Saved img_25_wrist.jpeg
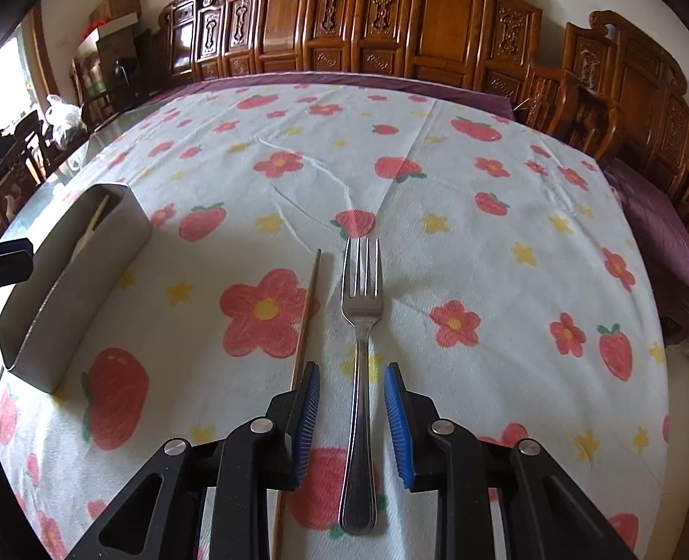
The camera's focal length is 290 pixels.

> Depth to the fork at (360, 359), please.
Approx. 16.2 cm
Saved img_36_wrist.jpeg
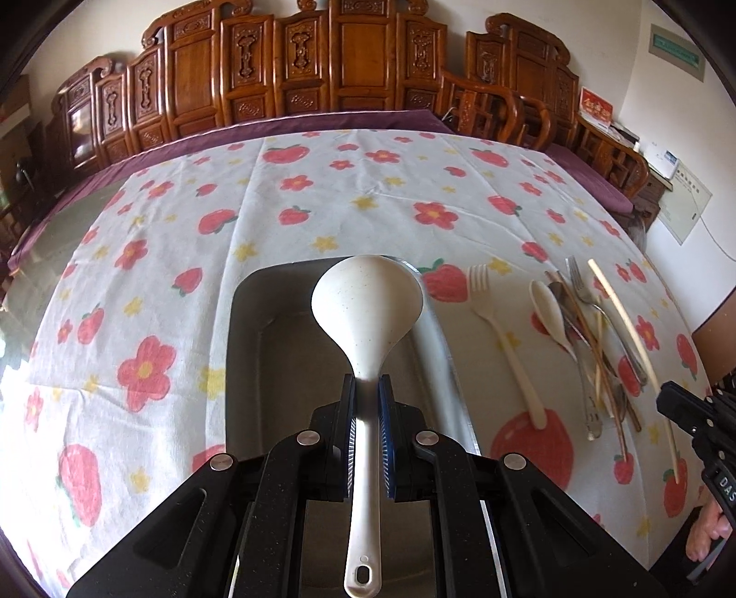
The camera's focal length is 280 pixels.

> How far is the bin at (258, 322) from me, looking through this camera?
Approx. 19.9 cm
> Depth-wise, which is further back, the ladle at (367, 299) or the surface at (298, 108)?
The surface at (298, 108)
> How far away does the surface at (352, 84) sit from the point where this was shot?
Approx. 86.2 cm
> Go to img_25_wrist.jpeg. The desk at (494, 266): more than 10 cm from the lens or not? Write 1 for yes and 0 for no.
1
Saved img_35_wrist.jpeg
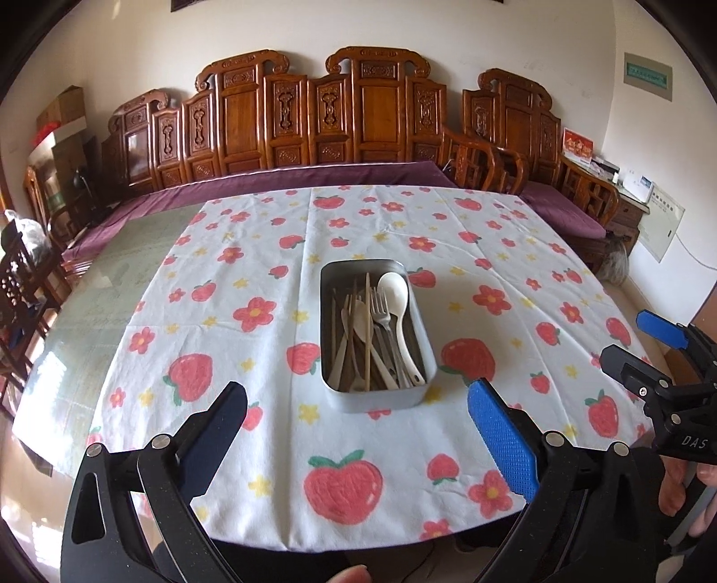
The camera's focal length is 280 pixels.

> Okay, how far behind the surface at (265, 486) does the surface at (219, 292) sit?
Approx. 20.4 cm
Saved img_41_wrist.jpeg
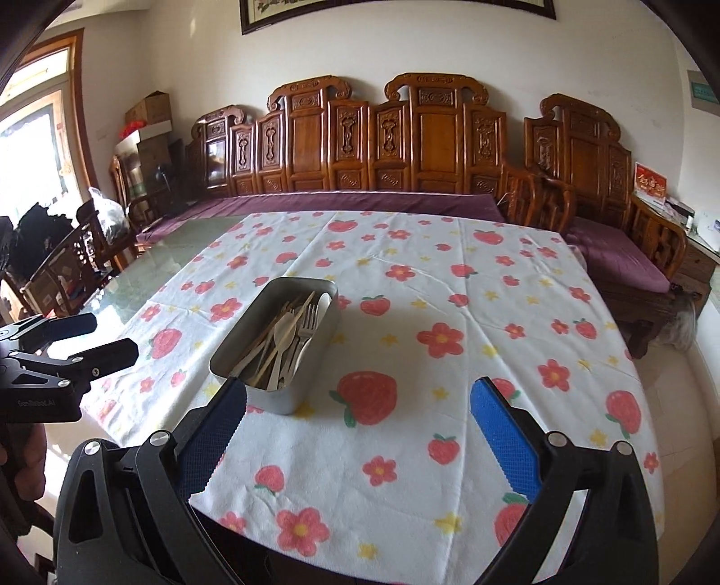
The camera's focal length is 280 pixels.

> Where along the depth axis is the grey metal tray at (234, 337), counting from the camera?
Approx. 36.4 cm
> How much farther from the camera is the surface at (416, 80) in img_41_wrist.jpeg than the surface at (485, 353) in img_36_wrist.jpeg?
82.0 cm
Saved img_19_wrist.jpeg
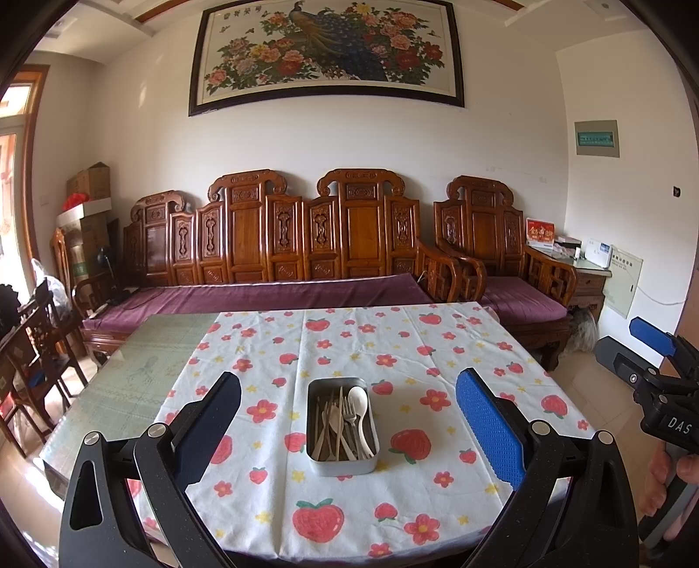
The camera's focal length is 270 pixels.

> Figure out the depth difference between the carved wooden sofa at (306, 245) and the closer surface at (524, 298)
Approx. 31.7 cm
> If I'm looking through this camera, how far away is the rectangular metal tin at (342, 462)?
Approx. 37.1 cm
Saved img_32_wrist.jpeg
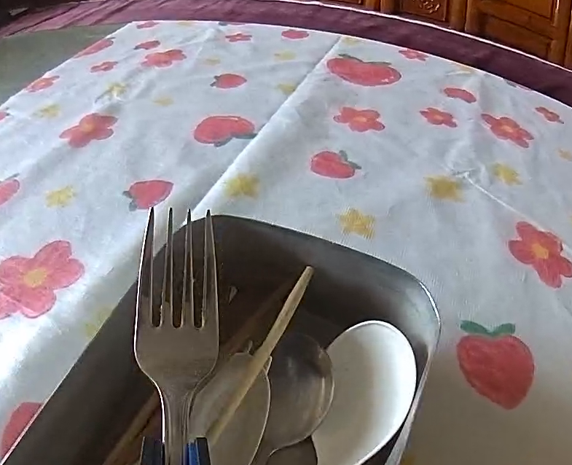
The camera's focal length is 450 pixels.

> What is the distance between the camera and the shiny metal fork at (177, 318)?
Approx. 14.6 cm
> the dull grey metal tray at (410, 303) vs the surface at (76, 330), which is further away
The surface at (76, 330)
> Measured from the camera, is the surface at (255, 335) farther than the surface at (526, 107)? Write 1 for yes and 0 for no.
0
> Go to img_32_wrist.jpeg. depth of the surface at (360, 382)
Approx. 18.3 cm
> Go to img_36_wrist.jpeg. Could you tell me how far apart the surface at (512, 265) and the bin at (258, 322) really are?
Approx. 25.8 cm
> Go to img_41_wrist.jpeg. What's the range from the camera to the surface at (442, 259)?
Approx. 56.1 cm
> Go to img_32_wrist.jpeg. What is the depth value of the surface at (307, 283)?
Approx. 20.8 cm
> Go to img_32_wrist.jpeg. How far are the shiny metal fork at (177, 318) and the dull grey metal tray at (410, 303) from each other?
Approx. 9.9 cm
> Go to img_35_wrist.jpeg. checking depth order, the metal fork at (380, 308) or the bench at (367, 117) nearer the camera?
The metal fork
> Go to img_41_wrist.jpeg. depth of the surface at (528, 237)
Approx. 63.4 cm
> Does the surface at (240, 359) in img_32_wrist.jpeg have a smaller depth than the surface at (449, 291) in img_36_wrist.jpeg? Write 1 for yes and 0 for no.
1
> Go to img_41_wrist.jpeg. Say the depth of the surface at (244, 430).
Approx. 29.5 cm
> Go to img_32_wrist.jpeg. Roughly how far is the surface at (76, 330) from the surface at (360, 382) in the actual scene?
Approx. 15.4 cm
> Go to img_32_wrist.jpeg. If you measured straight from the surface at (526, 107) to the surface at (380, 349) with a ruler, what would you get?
Approx. 41.3 cm
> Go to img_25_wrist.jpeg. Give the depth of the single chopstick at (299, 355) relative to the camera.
Approx. 16.4 cm
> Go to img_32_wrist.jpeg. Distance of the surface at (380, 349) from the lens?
Approx. 18.5 cm
